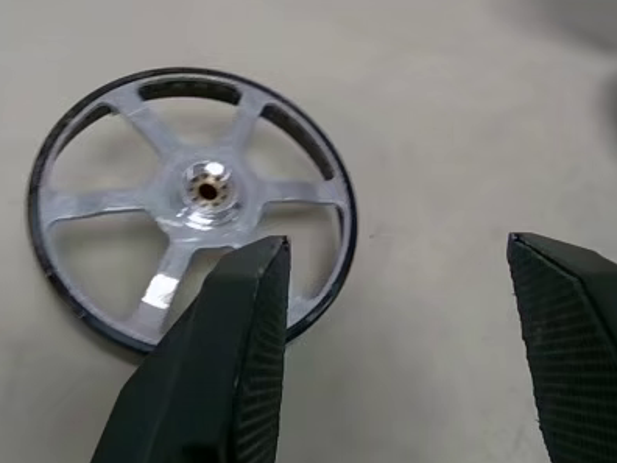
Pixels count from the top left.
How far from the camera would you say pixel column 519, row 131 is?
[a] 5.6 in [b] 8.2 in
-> b
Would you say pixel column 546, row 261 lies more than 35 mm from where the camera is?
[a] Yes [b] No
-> a
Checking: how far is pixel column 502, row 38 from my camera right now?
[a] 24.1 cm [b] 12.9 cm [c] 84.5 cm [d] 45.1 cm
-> a
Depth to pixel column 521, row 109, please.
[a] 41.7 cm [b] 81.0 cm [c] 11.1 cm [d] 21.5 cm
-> d
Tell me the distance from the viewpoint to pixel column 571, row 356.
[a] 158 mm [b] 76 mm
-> b
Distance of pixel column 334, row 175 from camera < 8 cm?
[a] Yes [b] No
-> b
